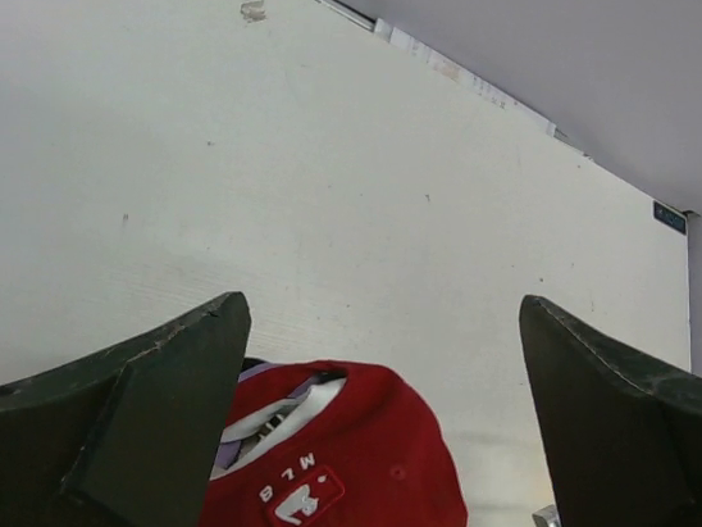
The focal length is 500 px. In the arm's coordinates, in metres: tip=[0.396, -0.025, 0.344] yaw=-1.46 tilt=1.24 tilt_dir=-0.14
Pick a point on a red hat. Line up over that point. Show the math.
Red hat: pixel (360, 478)
Going straight down, the gripper lands at: (159, 356)
Error right in the image ≈ 0.039 m
Error up in the image ≈ -0.062 m
Image right, in the arm's axes = (cos(yaw), sin(yaw)) = (cos(-1.46), sin(-1.46)) = (0.111, -0.994)
Image up, in the arm's axes = (-sin(yaw), cos(yaw)) = (0.994, 0.111)
Move = error right × image right + error up × image up = 0.039 × (0.111, -0.994) + (-0.062) × (0.994, 0.111) = (-0.057, -0.046) m
Goal = tip + move = (0.396, -0.025) + (-0.057, -0.046) = (0.339, -0.071) m
Distance to move = √((-0.057)² + (-0.046)²) = 0.073 m
Lined up to begin with (within 0.02 m)? 0.073 ≥ 0.02, so no
